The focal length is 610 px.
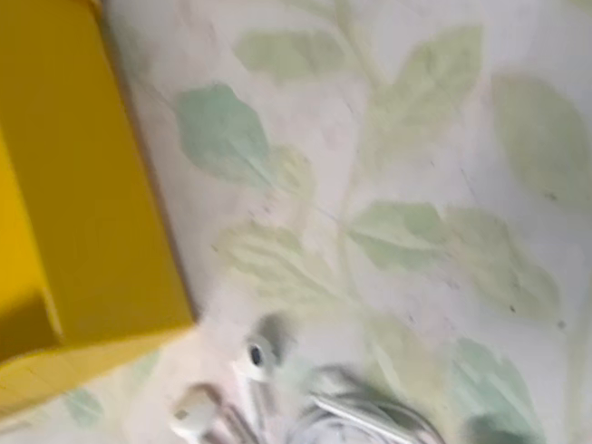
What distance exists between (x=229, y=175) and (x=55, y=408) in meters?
0.121

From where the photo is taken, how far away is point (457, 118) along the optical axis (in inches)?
7.78

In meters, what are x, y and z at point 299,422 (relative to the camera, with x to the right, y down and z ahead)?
(0.004, 0.067, 0.220)

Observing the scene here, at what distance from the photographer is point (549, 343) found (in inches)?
6.97

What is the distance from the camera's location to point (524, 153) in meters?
0.185

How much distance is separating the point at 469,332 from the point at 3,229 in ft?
0.682

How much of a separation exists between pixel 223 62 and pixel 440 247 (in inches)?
4.32

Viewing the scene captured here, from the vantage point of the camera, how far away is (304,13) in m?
0.231

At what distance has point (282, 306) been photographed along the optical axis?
22.7 centimetres

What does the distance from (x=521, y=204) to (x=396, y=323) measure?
0.185 ft

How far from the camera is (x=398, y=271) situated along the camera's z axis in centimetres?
20.5

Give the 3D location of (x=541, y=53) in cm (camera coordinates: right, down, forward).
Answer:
(7.9, -5.0, 18.4)

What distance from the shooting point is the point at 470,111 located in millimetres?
195

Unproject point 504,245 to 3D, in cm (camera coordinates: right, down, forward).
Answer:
(6.8, 0.7, 18.7)

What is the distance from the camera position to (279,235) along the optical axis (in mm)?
230

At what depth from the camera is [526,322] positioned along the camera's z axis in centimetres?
18.1

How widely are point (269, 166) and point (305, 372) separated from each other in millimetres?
71
